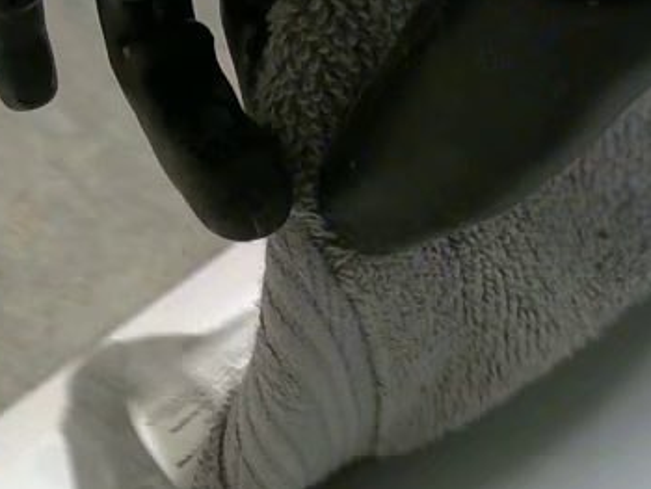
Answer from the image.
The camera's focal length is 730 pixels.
How far is pixel x=75, y=350 from me, looking through this camera?
1) 61.7cm
2) 30.6cm
3) 87.5cm
4) 43.4cm

1

Where along the depth axis is pixel x=58, y=244, counting from the camera?
1) 127.0cm
2) 60.9cm

2

Let me know whether pixel x=207, y=237 is farther from the camera than 92cm.
1) No
2) Yes

1

pixel x=39, y=480 further from lens than pixel x=4, y=285
1) No
2) Yes

1

Please tell me the depth of pixel x=116, y=121 as seen from the camera.
1) 62.9cm
2) 24.3cm
3) 15.1cm
4) 39.1cm

1

Looking at this photo, what's the depth of pixel x=146, y=171?
1) 38.5cm
2) 64.1cm

2

What distance separates pixel x=75, y=350 from pixel x=146, y=171?
1) 17.0cm
2) 32.5cm

1

